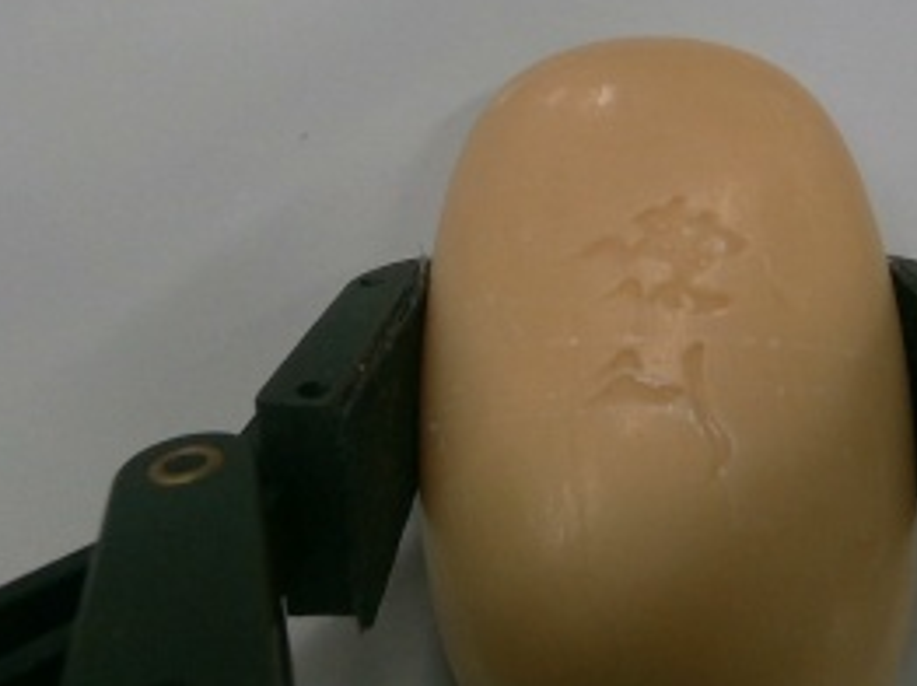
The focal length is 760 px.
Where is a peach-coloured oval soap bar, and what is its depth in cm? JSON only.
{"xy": [670, 446], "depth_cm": 7.0}
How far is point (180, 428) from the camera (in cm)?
10.5
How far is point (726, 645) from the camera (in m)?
0.067
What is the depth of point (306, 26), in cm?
13.0
